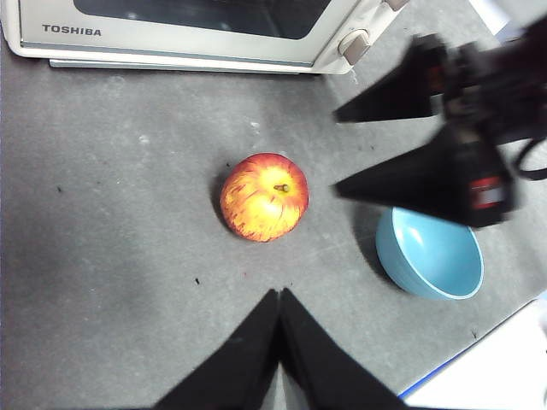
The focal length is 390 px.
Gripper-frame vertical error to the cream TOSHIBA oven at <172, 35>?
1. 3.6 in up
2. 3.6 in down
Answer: 1.
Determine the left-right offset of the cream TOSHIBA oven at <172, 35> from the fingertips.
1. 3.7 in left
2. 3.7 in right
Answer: 1.
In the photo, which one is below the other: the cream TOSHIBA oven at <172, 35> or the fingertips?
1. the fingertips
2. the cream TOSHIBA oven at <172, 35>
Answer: 1.
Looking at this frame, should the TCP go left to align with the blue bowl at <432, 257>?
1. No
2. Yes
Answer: 1.
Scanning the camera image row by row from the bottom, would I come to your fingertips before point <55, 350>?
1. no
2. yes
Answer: 1.
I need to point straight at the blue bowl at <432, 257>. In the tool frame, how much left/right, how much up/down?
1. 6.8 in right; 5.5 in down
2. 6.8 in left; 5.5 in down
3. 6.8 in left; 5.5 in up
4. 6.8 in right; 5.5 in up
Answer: 1.
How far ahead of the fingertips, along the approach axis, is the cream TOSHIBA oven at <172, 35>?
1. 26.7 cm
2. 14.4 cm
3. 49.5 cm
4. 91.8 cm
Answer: 1.
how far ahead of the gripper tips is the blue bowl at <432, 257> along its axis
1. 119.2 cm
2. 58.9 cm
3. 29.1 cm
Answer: 3.
